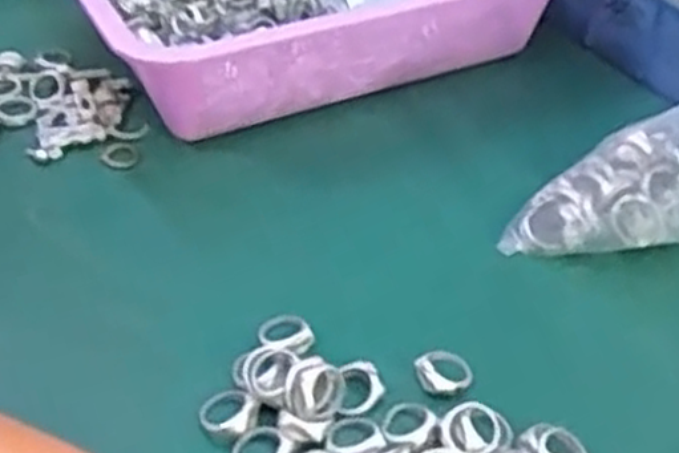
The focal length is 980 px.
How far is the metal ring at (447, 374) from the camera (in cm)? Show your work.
Edge pixels: (414, 373), (473, 373)
True size ~ 2.6 cm
Size in the image = 473 - 414 = 59 px
Distance from the camera = focal length * true size / size in the image = 980 * 2.6 / 59 = 43.2 cm
